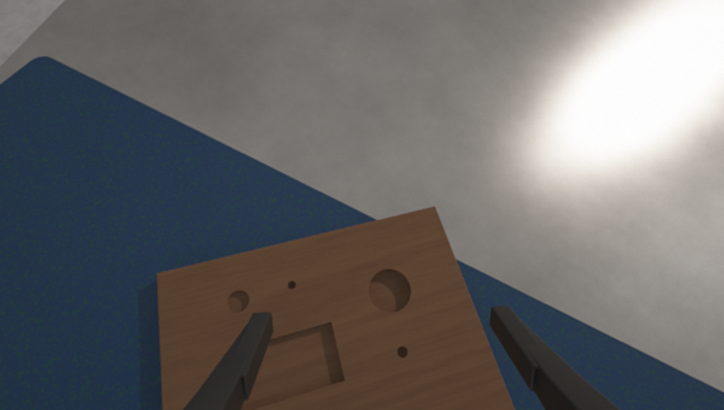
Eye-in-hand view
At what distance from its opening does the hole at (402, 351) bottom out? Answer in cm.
0.3
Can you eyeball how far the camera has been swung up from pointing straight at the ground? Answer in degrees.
24
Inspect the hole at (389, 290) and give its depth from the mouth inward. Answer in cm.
0.6
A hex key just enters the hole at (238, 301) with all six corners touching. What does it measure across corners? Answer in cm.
1.3
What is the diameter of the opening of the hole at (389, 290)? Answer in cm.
2.6
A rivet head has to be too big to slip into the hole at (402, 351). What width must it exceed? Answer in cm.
0.6
